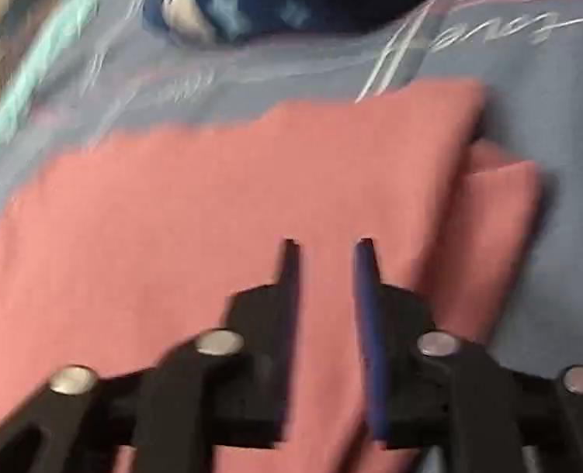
Looking at this photo, what's the depth of the surface at column 84, row 274 in millimetres?
284 millimeters.

Which object has the greater depth, the surface at column 64, row 130 or the surface at column 504, row 233?
The surface at column 64, row 130.

Distance of the surface at column 385, row 364 from camera < 200 millimeters? (yes/no)
Yes.

Roughly how far is the surface at column 355, row 444 from the surface at column 161, row 277 in the actual scene in millimetres?
139 millimeters.

